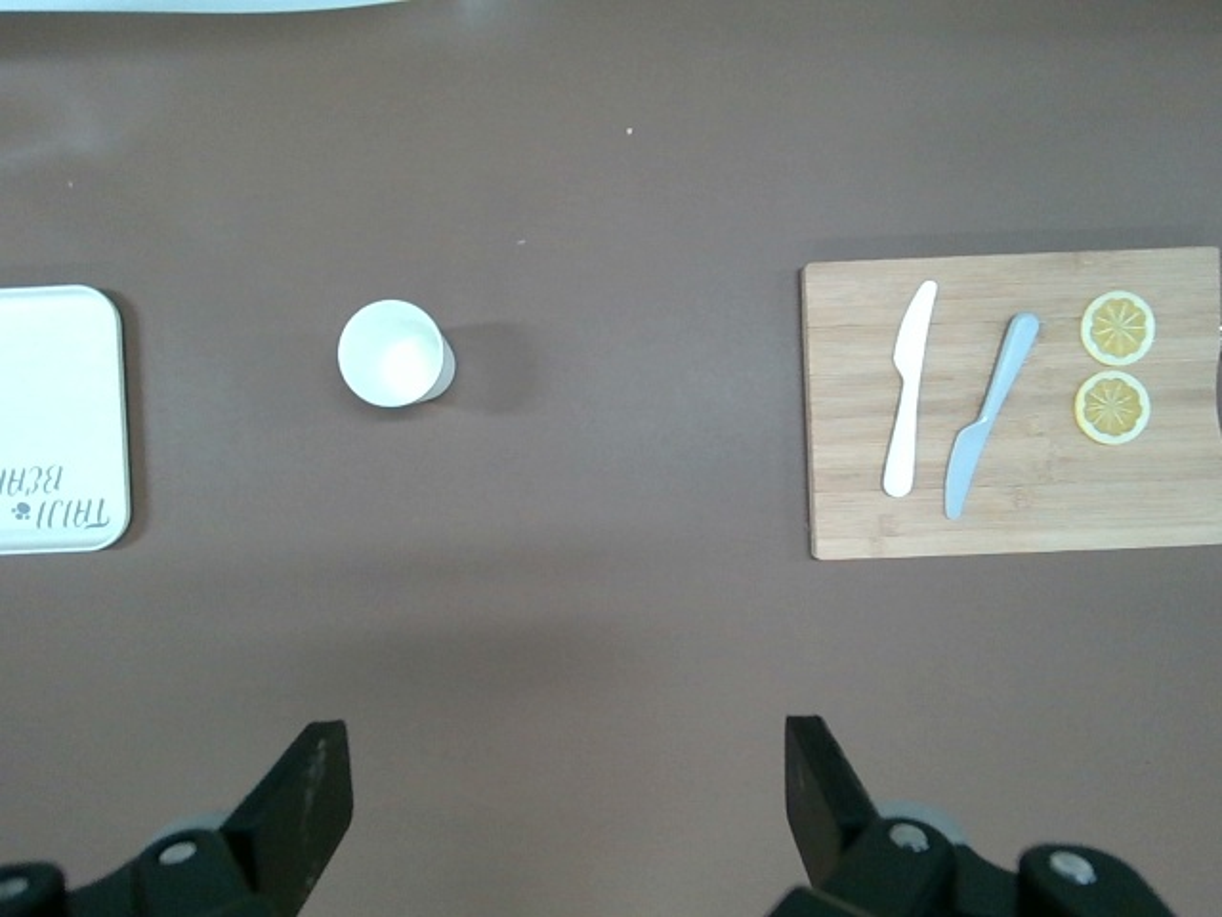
How wide do my fingers need to spread to hold the cup at pixel (396, 358)? A rough figure will do. Reply in plain English.
Answer:
Maybe 8 cm.
Give the depth of the cutting board at pixel (1051, 488) relative to the camera. A rough figure will do. Reply in plain English.
Answer:
The depth is 59 cm.
i need the depth for the cup at pixel (396, 358)
A rough figure will do. Reply in plain English.
Answer:
The camera is 56 cm from the cup at pixel (396, 358).
